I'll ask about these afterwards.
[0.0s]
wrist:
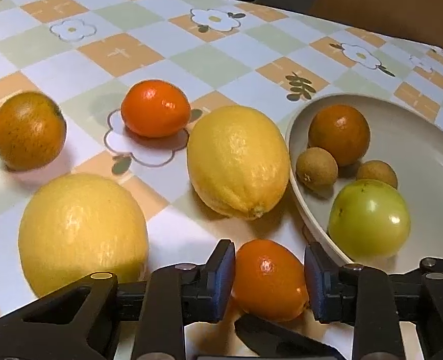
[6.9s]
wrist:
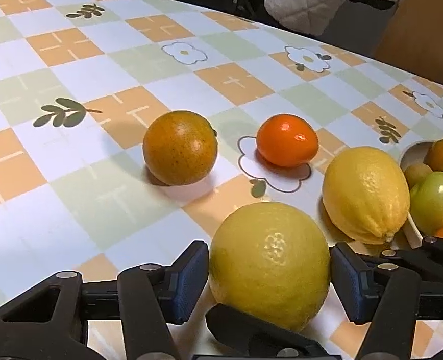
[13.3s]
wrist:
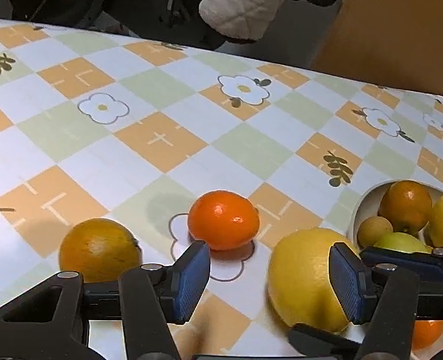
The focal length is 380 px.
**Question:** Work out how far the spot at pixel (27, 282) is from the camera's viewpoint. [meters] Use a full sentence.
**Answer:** In this image, the depth of the spot at pixel (27, 282) is roughly 0.189 m.

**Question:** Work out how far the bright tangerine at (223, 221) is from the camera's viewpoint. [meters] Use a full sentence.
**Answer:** In camera coordinates, the bright tangerine at (223, 221) has a depth of 0.225 m.

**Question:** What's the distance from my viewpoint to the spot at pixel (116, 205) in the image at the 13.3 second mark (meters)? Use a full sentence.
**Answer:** The spot at pixel (116, 205) in the image at the 13.3 second mark has a depth from the camera of 0.245 m.

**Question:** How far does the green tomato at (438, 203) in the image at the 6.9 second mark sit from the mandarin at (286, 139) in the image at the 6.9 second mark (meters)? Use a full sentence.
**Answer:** The actual distance between the mandarin at (286, 139) in the image at the 6.9 second mark and the green tomato at (438, 203) in the image at the 6.9 second mark is close to 0.117 m.

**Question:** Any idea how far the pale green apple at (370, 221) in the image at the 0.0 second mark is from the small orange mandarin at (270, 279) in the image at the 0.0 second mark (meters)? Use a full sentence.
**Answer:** In the real scene, the pale green apple at (370, 221) in the image at the 0.0 second mark and the small orange mandarin at (270, 279) in the image at the 0.0 second mark are separated by 0.071 m, point to point.

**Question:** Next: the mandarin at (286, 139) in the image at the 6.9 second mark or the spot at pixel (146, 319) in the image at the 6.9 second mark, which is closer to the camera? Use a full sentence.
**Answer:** Weighing the mandarin at (286, 139) in the image at the 6.9 second mark against the spot at pixel (146, 319) in the image at the 6.9 second mark for camera distance, the nearer is the spot at pixel (146, 319) in the image at the 6.9 second mark.

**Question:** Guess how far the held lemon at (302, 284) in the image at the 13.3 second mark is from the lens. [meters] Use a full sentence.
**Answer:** Seen from the camera, the held lemon at (302, 284) in the image at the 13.3 second mark lies at a depth of 0.192 m.

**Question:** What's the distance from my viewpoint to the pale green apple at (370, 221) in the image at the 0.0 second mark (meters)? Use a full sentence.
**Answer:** The camera is separated from the pale green apple at (370, 221) in the image at the 0.0 second mark by 0.190 m.

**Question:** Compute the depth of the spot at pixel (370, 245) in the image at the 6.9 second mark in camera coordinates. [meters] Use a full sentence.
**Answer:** The camera's distance to the spot at pixel (370, 245) in the image at the 6.9 second mark comes out to 0.239 m.

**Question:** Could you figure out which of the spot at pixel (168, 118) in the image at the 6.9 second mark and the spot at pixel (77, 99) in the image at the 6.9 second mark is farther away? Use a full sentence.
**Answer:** Seen from the camera, of the spot at pixel (168, 118) in the image at the 6.9 second mark and the spot at pixel (77, 99) in the image at the 6.9 second mark the further one is the spot at pixel (77, 99) in the image at the 6.9 second mark.

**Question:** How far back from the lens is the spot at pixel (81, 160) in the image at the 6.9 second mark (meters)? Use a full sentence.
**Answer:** Relative to the camera, the spot at pixel (81, 160) in the image at the 6.9 second mark sits at a depth of 0.226 m.

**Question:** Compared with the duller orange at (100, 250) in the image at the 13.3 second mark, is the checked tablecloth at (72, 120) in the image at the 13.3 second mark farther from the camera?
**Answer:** yep

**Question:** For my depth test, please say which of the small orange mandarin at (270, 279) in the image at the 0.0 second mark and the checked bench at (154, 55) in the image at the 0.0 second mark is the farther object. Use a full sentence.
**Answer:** Of the small orange mandarin at (270, 279) in the image at the 0.0 second mark and the checked bench at (154, 55) in the image at the 0.0 second mark, the more distant from the viewpoint is the checked bench.

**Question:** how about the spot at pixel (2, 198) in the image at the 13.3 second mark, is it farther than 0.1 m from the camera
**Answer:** yep

